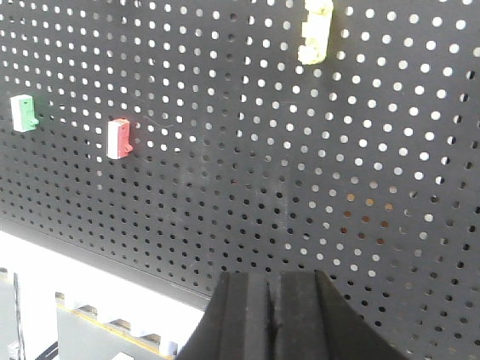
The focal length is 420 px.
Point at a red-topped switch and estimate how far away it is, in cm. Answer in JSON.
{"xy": [120, 148], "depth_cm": 41.8}
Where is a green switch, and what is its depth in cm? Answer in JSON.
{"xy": [25, 121], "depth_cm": 45.6}
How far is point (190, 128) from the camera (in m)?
0.395
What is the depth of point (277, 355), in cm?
7.9
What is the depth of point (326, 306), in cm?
9.3
